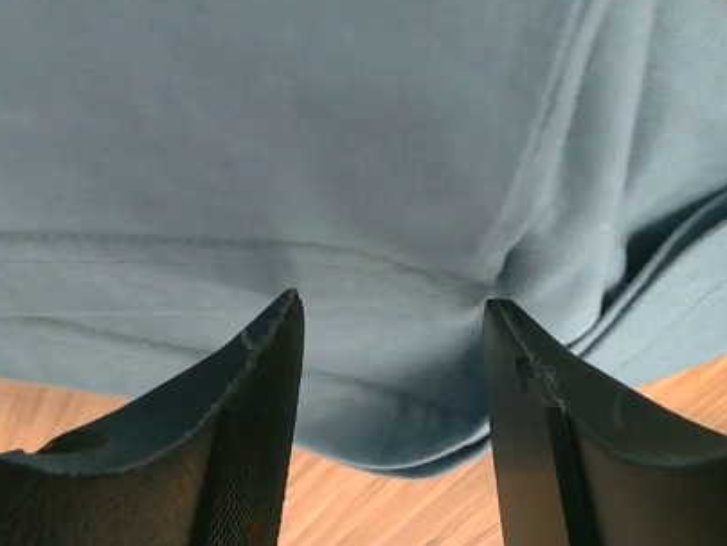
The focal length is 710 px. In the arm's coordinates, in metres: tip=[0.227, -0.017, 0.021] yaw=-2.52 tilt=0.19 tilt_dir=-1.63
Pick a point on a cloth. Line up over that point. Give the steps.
Cloth: at (189, 53)
Spot straight below the gripper: (393, 279)
Error right in the image ≈ -0.033 m
Error up in the image ≈ 0.057 m
Image right, in the arm's axes = (cos(yaw), sin(yaw)) = (cos(-2.52), sin(-2.52)) = (-0.813, -0.582)
Image up, in the arm's axes = (-sin(yaw), cos(yaw)) = (0.582, -0.813)
Move = error right × image right + error up × image up = -0.033 × (-0.813, -0.582) + 0.057 × (0.582, -0.813) = (0.060, -0.027) m
Goal = tip + move = (0.227, -0.017) + (0.060, -0.027) = (0.287, -0.044) m
Length of the move = √(0.060² + (-0.027)²) = 0.066 m
Lined up before the move (within 0.02 m)? 0.066 ≥ 0.02, so no
